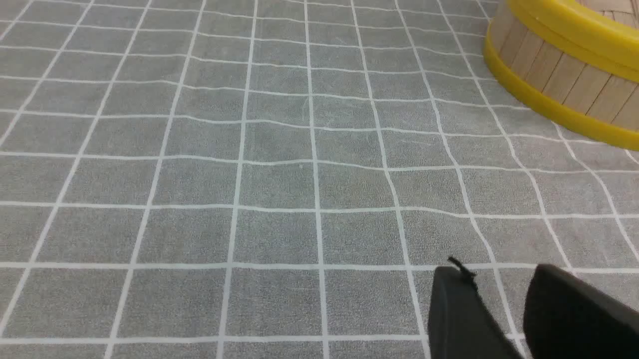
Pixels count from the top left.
Prompt: Looking at this photo, what's the depth of the grey checked cloth at pixel <279, 184>? Reply in plain English. Answer NOT_FOUND if you can't see it.
Response: Approximately 27.8 centimetres.

Prompt: What distance separates the surface at <159, 311> from the camera? Reply in plain English.
Response: Roughly 21.4 centimetres from the viewpoint.

